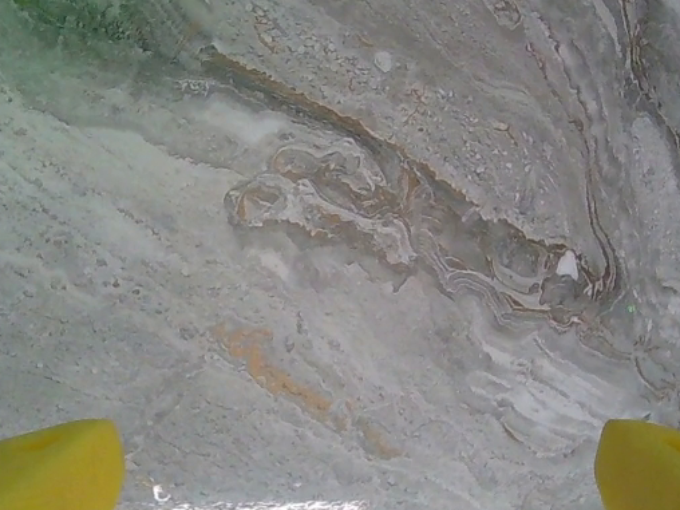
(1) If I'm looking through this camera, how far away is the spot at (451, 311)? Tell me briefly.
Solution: Somewhere near 29.1 cm.
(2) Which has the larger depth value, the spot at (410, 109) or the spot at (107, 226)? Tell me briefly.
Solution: That would be the spot at (410, 109).
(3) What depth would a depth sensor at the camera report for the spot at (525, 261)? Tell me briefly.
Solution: I'd say 31.6 cm.
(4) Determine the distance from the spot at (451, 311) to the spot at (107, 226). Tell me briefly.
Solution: About 18.0 cm apart.
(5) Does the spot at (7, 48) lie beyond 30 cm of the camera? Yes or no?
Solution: no
